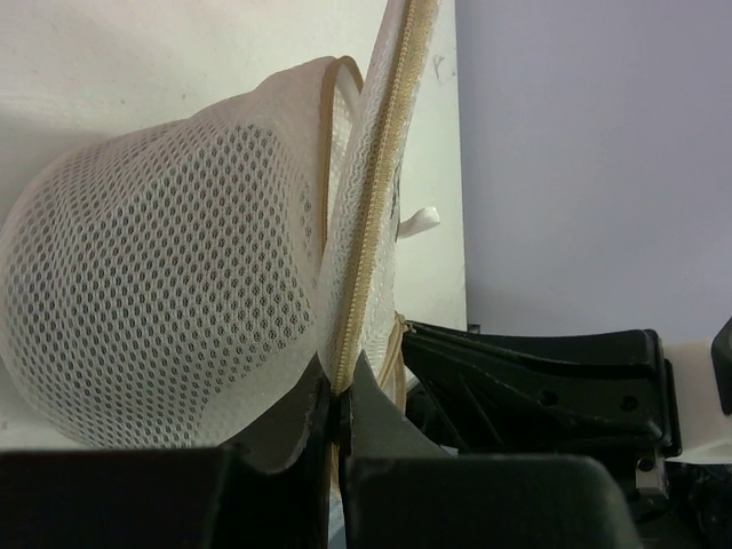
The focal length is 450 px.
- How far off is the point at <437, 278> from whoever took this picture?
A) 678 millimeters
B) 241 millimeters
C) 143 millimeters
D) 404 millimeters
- A
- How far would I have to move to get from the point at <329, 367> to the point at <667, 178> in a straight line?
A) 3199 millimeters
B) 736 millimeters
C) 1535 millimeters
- B
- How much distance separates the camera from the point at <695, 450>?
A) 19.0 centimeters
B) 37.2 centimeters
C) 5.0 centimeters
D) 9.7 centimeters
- A
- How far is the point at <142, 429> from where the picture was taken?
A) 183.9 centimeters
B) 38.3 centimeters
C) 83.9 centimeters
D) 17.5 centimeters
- D
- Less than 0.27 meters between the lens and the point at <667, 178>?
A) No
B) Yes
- A
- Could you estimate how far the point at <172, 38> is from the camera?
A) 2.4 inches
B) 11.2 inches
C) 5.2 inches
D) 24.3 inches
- B
